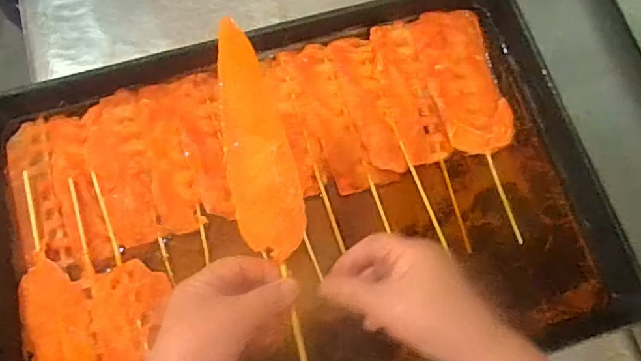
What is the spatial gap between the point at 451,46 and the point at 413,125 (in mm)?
111

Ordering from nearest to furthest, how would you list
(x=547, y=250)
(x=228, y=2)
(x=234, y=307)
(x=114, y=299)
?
(x=234, y=307) < (x=114, y=299) < (x=547, y=250) < (x=228, y=2)

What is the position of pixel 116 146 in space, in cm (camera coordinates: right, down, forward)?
(-21.9, -3.6, 52.6)

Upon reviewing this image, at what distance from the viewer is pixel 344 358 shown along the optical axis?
48.3 centimetres

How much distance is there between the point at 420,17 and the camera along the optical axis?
588 millimetres

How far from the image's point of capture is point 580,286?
51.4cm

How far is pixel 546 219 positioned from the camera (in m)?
0.54

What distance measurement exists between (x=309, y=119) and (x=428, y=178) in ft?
0.48

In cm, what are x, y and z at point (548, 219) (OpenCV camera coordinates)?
(24.5, 4.2, 53.5)

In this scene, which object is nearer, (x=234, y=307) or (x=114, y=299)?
(x=234, y=307)

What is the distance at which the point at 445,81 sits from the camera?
55.8 cm

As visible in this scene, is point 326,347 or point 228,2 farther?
point 228,2

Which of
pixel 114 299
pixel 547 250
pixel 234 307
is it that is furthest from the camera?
pixel 547 250

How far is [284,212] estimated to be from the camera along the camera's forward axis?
373mm

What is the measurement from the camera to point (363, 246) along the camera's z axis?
0.38m

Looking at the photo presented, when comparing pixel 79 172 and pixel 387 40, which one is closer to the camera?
pixel 79 172

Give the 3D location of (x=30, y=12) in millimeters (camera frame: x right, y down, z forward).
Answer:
(-359, -208, 607)

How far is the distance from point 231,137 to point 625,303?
1.386 ft

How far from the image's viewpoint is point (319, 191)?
526 millimetres

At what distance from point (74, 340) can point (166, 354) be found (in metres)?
0.21

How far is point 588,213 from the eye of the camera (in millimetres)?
541

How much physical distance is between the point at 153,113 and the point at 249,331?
0.30 meters

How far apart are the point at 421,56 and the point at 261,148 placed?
282mm
